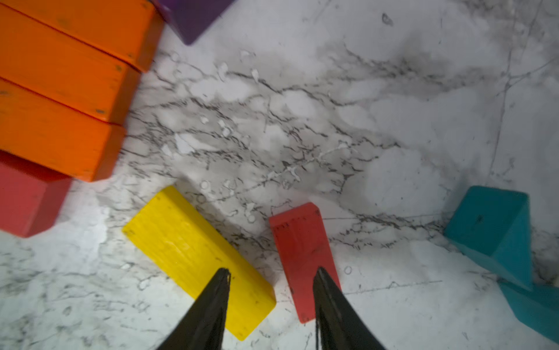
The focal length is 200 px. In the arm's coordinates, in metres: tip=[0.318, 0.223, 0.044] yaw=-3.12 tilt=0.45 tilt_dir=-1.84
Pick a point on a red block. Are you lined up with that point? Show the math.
Red block: at (297, 226)
Going straight down, the gripper lands at: (267, 253)
Gap right in the picture ≈ 0.015 m
Gap up in the picture ≈ 0.020 m
Picture right, in the arm's axes = (cos(yaw), sin(yaw)) = (cos(-3.12), sin(-3.12)) = (-1.000, -0.022)
Picture up, in the arm's axes = (-sin(yaw), cos(yaw)) = (0.022, -1.000)
Move = gap right * picture right + gap up * picture up = 0.015 * (-1.000, -0.022) + 0.020 * (0.022, -1.000) = (-0.015, -0.020) m
New position = tip + move = (0.318, 0.223) + (-0.015, -0.020) = (0.303, 0.203) m
Distance to move = sqrt((-0.015)^2 + (-0.020)^2) = 0.025 m
Lined up (within 0.02 m)? 0.025 >= 0.02, so no
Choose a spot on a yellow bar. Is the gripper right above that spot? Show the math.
Yellow bar: at (167, 230)
Going straight down, the gripper lands at: (267, 253)
Gap right in the picture ≈ -0.055 m
Gap up in the picture ≈ 0.020 m
Picture right, in the arm's axes = (cos(yaw), sin(yaw)) = (cos(-3.12), sin(-3.12)) = (-1.000, -0.022)
Picture up, in the arm's axes = (-sin(yaw), cos(yaw)) = (0.022, -1.000)
Move = gap right * picture right + gap up * picture up = -0.055 * (-1.000, -0.022) + 0.020 * (0.022, -1.000) = (0.055, -0.019) m
New position = tip + move = (0.318, 0.223) + (0.055, -0.019) = (0.373, 0.204) m
Distance to move = sqrt(0.055^2 + (-0.019)^2) = 0.058 m
Lined up (within 0.02 m)? 0.058 >= 0.02, so no
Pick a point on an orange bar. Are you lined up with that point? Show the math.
Orange bar: at (49, 134)
Going straight down, the gripper lands at: (267, 253)
Gap right in the picture ≈ -0.108 m
Gap up in the picture ≈ 0.065 m
Picture right, in the arm's axes = (cos(yaw), sin(yaw)) = (cos(-3.12), sin(-3.12)) = (-1.000, -0.022)
Picture up, in the arm's axes = (-sin(yaw), cos(yaw)) = (0.022, -1.000)
Move = gap right * picture right + gap up * picture up = -0.108 * (-1.000, -0.022) + 0.065 * (0.022, -1.000) = (0.109, -0.063) m
New position = tip + move = (0.318, 0.223) + (0.109, -0.063) = (0.427, 0.160) m
Distance to move = sqrt(0.109^2 + (-0.063)^2) = 0.126 m
Lined up (within 0.02 m)? 0.126 >= 0.02, so no
